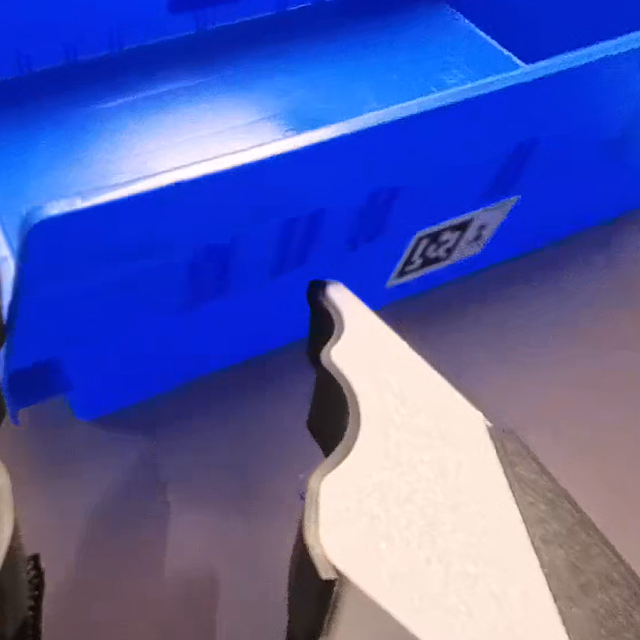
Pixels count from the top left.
Query: dist the spot at (485,519) to the spot at (391,47)? Answer in centimeters.
Result: Approx. 28.7 centimetres
Query: dist the spot at (484,517) to the spot at (100,344)? Answer in centimeters.
Result: Approx. 10.1 centimetres
Query: dist the spot at (132,595) to the spot at (491,432)? Answer in centimeters.
Result: Approx. 11.3 centimetres
Query: How far is the spot at (100,344) from where the picture was taken? Answer in centimeters.
Result: Approx. 15.0 centimetres
Query: What's the distance to the spot at (484,517) from the camera position? Answer in centimeters.
Result: Approx. 8.5 centimetres
Query: How far does the camera sit from the spot at (391,47)? Answer in centimeters.
Result: Approx. 32.6 centimetres
Query: I need to know if the spot at (491,432) is closer than 4.1 centimetres to the camera.
Result: No
